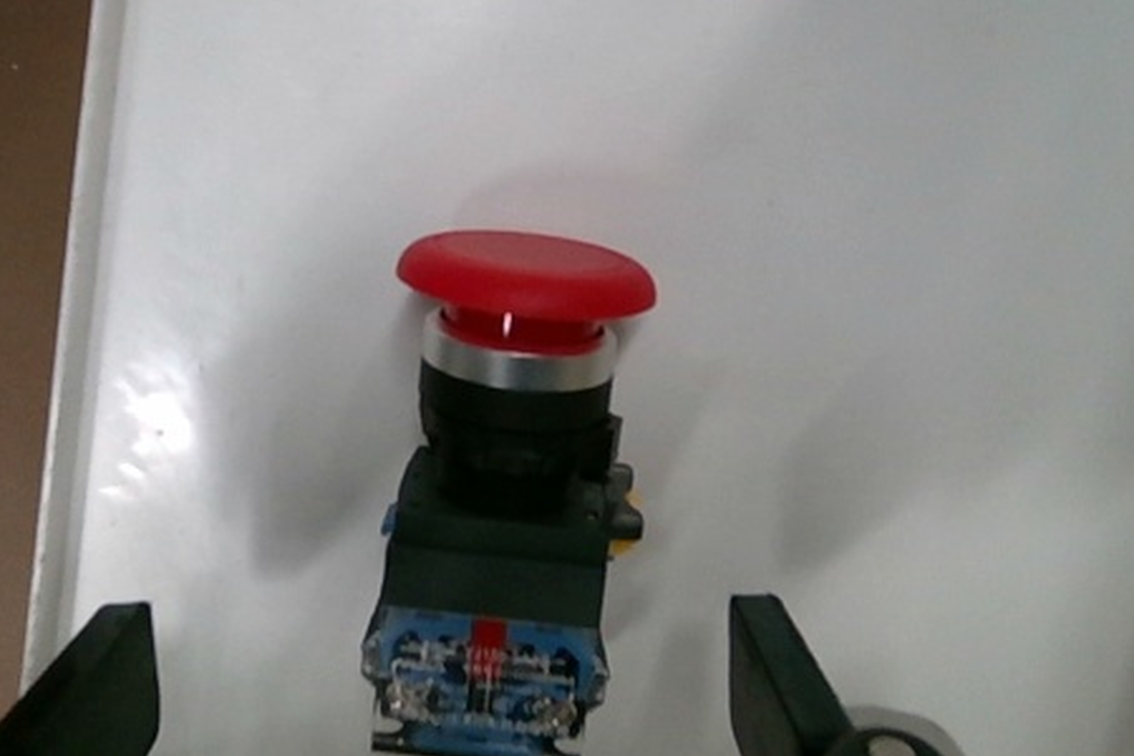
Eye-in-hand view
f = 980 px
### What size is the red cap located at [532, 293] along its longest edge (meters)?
About 0.038 m.

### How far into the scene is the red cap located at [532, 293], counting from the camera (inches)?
Somewhere near 5.4 in.

